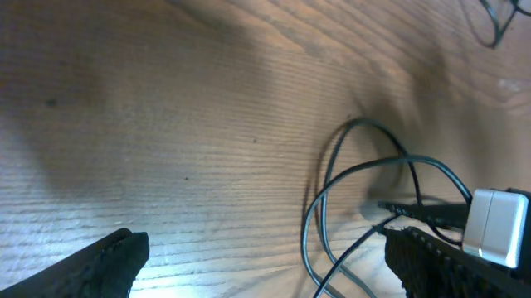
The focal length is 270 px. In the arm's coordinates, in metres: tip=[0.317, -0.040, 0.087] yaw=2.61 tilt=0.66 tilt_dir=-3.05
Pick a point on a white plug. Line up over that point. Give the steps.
White plug: pixel (499, 208)
Spot straight below the gripper: (186, 188)
Gap right in the picture ≈ 0.151 m
Gap up in the picture ≈ -0.005 m
Picture right, in the arm's axes = (cos(yaw), sin(yaw)) = (cos(2.61), sin(2.61)) = (-0.862, 0.507)
Picture up, in the arm's axes = (-sin(yaw), cos(yaw)) = (-0.507, -0.862)
Move = gap right · picture right + gap up · picture up = 0.151 · (-0.862, 0.507) + (-0.005) · (-0.507, -0.862) = (-0.128, 0.081) m
Target = tip + move = (0.317, -0.040) + (-0.128, 0.081) = (0.189, 0.041) m
Length of the move = √((-0.128)² + 0.081²) = 0.151 m
Lined up before the move (within 0.02 m)? 0.151 ≥ 0.02, so no
